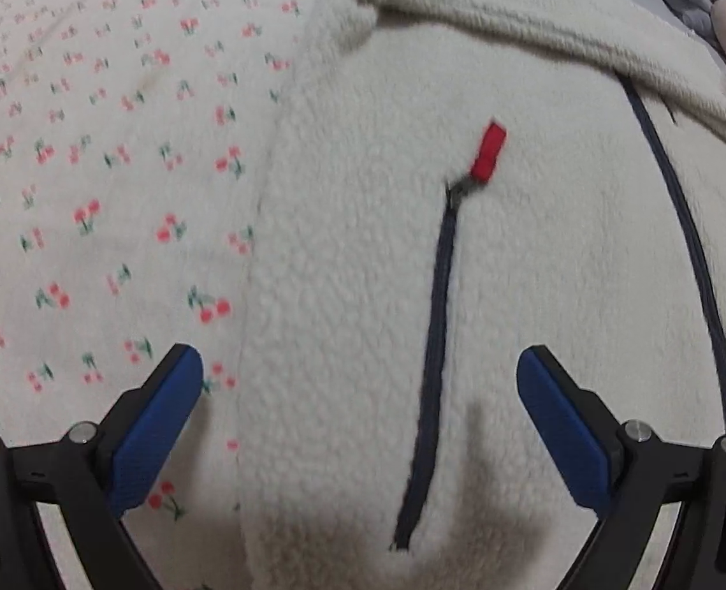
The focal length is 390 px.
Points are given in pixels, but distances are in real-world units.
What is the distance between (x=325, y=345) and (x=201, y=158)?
0.106 metres

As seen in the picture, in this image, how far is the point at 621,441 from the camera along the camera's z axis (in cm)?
6.8

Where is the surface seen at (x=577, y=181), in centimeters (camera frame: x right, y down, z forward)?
(11.9, -5.9, 18.5)

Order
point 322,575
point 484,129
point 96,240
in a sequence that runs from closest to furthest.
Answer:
point 322,575
point 96,240
point 484,129

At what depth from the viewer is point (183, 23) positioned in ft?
0.638

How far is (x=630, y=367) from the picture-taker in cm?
15.8

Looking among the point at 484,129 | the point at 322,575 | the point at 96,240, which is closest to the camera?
the point at 322,575

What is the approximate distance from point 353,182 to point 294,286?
0.169 feet

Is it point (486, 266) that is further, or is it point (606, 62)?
point (606, 62)

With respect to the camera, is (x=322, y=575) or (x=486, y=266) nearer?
(x=322, y=575)

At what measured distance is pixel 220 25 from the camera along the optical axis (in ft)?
0.652

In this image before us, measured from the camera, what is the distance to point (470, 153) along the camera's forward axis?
17.5cm

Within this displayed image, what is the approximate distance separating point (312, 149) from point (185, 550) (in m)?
0.178

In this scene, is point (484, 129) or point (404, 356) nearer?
point (404, 356)

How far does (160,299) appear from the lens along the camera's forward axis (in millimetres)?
145

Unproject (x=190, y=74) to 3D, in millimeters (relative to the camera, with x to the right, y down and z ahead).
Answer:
(-99, -123, 181)

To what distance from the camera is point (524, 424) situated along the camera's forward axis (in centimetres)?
14.2

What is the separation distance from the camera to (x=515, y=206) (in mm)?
172

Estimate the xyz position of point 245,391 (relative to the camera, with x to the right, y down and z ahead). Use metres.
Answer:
(-0.042, 0.036, 0.135)

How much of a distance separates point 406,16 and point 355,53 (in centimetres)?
5.8

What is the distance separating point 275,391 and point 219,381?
2.3 cm

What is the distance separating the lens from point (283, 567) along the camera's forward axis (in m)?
0.114

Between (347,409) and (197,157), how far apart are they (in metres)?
0.132
